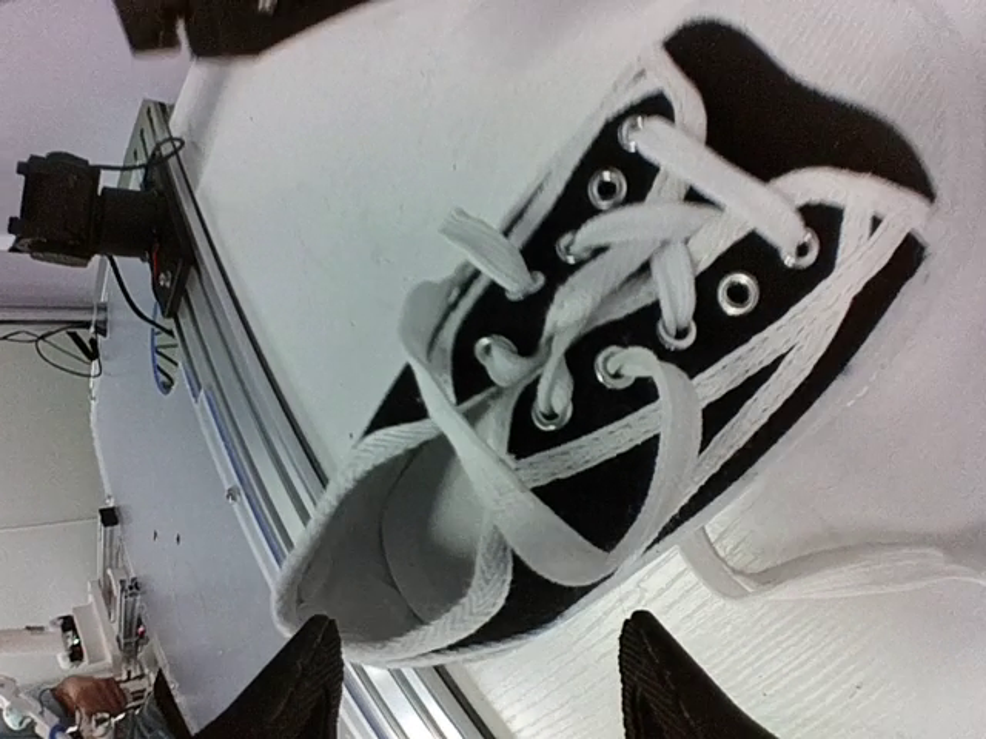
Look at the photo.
- Distance the end effector must still advance to draw even with the shoe seen at x=741, y=231? Measure in millimetres.
- 31 millimeters.
- For alignment with the shoe seen at x=741, y=231, how should the TCP move sideways and vertically in the tool frame? Measure in millimetres.
- Right 47 millimeters, up 71 millimeters.
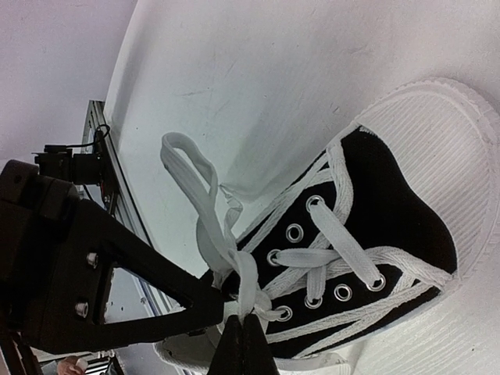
- Distance the end effector must still advance to draw even with the shoe? Measure in millimetres.
- 19 millimeters.
- For alignment with the shoe, how should the TCP move sideways and vertically in the tool frame? Measure in millimetres.
- Right 54 millimeters, up 29 millimeters.
